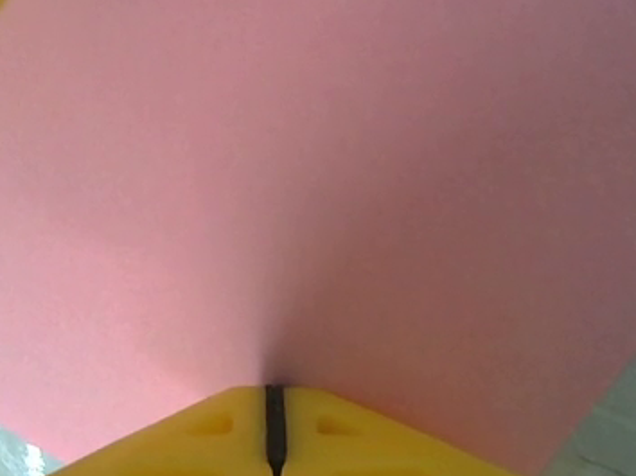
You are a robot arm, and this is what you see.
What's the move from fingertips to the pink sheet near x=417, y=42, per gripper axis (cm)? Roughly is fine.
To get to the pink sheet: 1 cm right, 5 cm up and 0 cm back.
